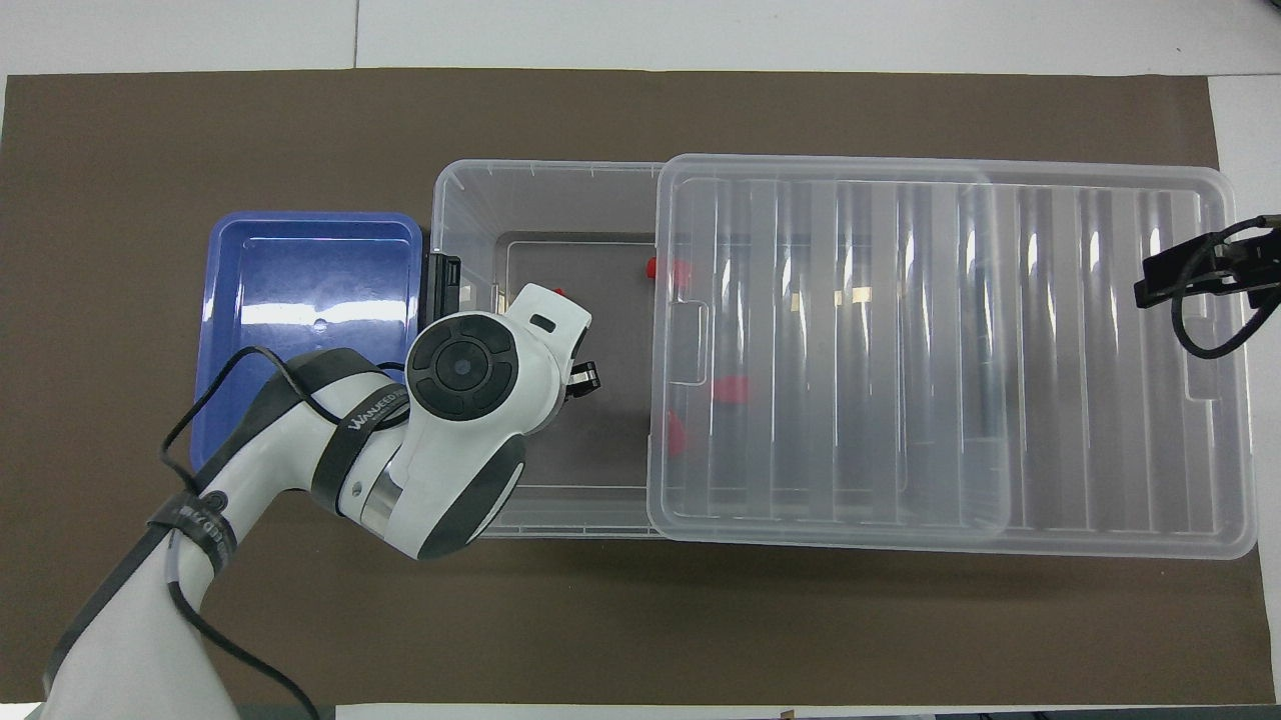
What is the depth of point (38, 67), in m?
0.916
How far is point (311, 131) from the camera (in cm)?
88.8
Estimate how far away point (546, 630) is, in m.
0.818
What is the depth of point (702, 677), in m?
0.814
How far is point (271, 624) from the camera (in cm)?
81.4
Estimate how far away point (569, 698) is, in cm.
81.2
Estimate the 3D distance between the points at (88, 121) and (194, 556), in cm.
80.8
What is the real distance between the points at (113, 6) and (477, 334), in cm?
89.7
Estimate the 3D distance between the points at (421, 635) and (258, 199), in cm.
58.7
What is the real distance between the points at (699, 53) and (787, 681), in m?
0.800
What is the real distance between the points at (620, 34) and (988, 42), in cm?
48.7
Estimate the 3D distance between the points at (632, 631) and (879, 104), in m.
0.734
